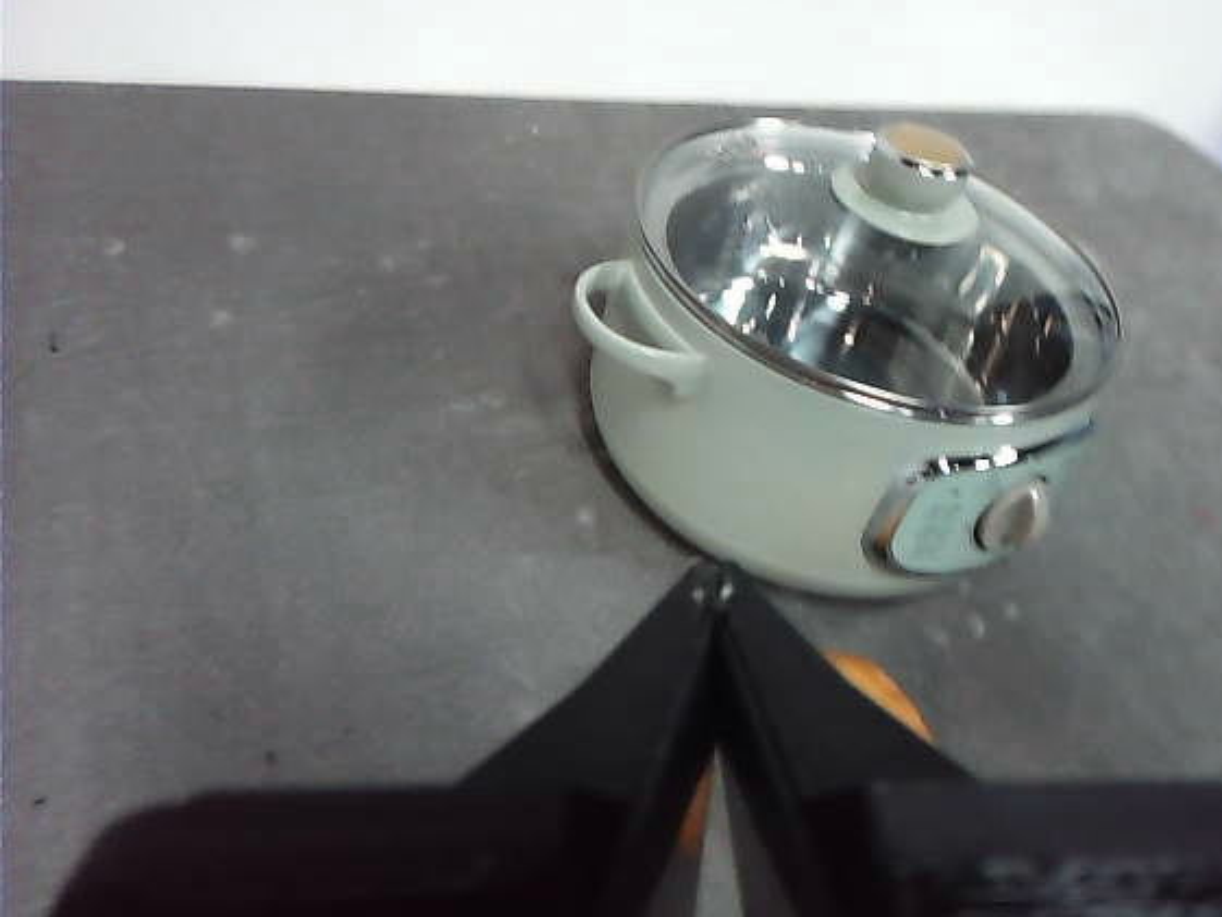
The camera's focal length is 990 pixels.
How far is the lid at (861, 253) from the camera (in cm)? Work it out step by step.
Real size ≈ 23.5 cm
Edge pixels: (644, 181), (1117, 339)
Size in pixels = √((1117 − 644)² + (339 − 181)²) = 499 px
Depth = focal length × real size / size in pixels = 990 × 23.5 / 499 = 46.6 cm
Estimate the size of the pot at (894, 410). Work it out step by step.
Real size ≈ 20.8 cm
Edge pixels: (628, 246), (1069, 461)
Size in pixels = √((1069 − 628)² + (461 − 246)²) = 491 px
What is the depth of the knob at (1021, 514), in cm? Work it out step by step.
Real size ≈ 3.3 cm
Edge pixels: (977, 537), (1047, 502)
Size in pixels = √((1047 − 977)² + (537 − 502)²) = 78 px
Depth = focal length × real size / size in pixels = 990 × 3.3 / 78 = 41.9 cm
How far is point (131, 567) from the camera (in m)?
0.403
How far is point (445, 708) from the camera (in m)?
0.390
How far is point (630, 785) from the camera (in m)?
0.078
